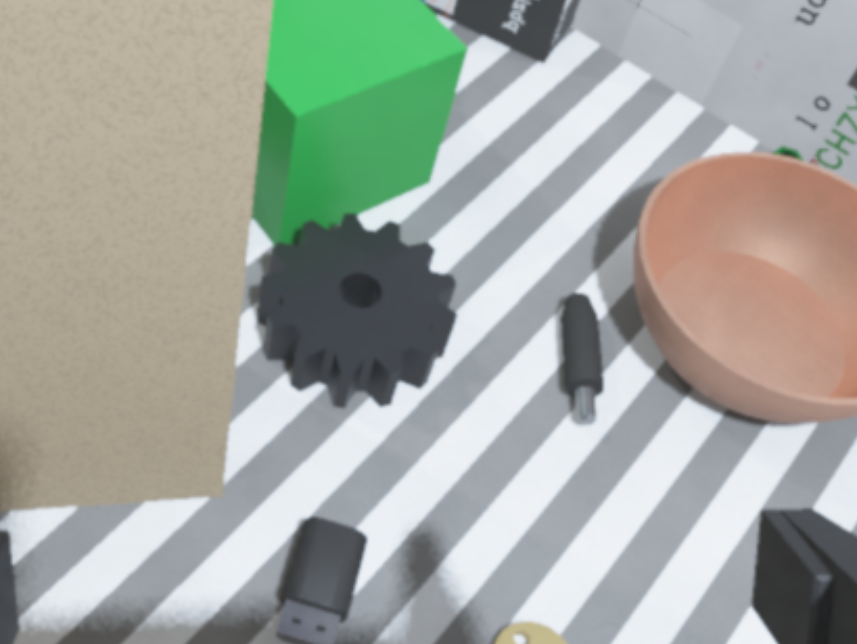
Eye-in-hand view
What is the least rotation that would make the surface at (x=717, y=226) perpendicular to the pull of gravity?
57°
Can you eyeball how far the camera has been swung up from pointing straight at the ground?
36°
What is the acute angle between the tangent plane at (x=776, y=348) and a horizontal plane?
0°
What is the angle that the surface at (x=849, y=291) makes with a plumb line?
33°
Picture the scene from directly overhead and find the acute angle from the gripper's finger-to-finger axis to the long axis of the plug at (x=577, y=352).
84°
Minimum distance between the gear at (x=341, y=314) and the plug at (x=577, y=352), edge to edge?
3.4 cm
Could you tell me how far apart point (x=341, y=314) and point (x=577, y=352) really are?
7.1 cm
